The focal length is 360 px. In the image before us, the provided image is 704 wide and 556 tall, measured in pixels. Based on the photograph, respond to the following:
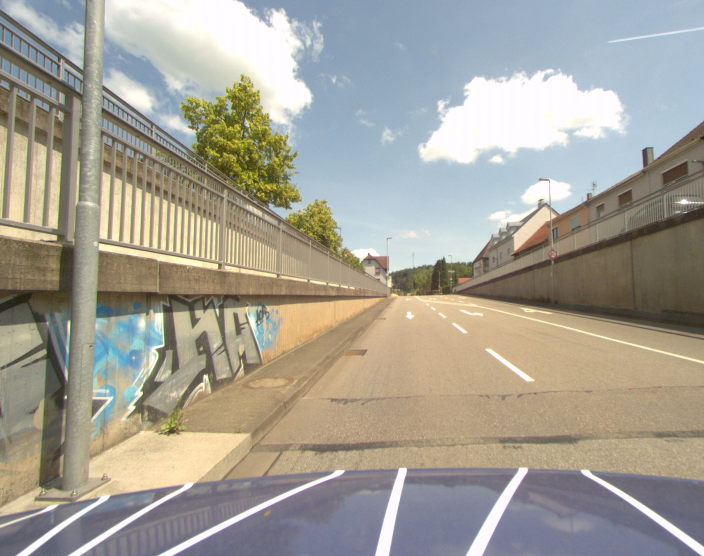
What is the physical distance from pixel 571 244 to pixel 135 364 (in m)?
22.4

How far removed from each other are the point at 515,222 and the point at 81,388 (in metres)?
57.7

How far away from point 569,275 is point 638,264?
6445 millimetres

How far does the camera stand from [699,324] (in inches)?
379

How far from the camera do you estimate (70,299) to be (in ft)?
9.01

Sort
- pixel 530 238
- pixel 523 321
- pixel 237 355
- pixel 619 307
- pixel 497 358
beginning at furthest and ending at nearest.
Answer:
pixel 530 238
pixel 619 307
pixel 523 321
pixel 497 358
pixel 237 355

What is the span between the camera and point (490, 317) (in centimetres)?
1605

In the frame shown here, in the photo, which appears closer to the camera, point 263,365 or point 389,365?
point 263,365

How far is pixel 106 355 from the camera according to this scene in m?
3.47

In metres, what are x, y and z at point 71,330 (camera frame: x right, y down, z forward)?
(-2.17, 0.43, 3.18)

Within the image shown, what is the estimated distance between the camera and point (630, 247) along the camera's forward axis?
553 inches

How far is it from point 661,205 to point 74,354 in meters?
17.4

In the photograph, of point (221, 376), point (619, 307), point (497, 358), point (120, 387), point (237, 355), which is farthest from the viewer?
point (619, 307)

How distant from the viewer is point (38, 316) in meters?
2.83

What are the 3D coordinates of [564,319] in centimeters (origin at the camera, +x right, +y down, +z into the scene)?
(906, 174, 1391)

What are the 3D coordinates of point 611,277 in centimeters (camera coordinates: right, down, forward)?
(1254, -4, 1551)

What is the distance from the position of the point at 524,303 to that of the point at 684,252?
1422cm

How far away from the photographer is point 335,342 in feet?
34.5

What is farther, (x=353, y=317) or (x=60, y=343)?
(x=353, y=317)

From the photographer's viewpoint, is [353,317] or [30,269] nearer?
[30,269]

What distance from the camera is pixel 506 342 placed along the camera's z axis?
370 inches

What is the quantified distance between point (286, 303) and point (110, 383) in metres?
4.71

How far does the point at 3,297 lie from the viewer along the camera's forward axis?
8.62 feet
